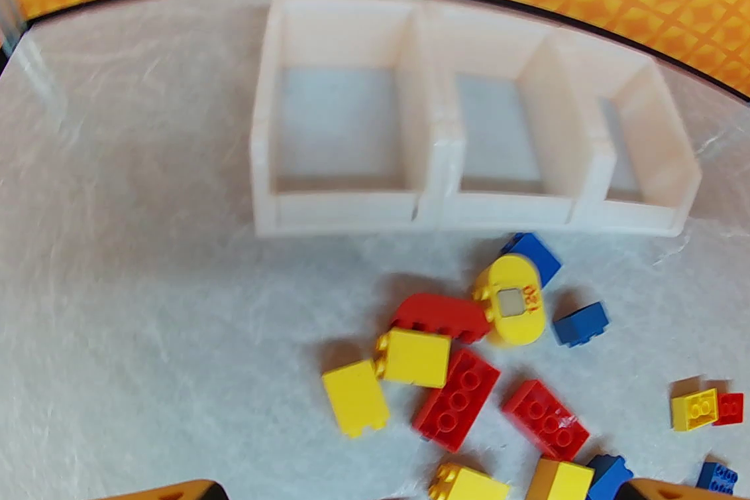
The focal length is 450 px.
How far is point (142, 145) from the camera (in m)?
0.303
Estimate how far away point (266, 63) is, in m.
0.256
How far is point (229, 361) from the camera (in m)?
0.280
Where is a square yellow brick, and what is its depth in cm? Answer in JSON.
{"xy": [413, 357], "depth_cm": 27.6}
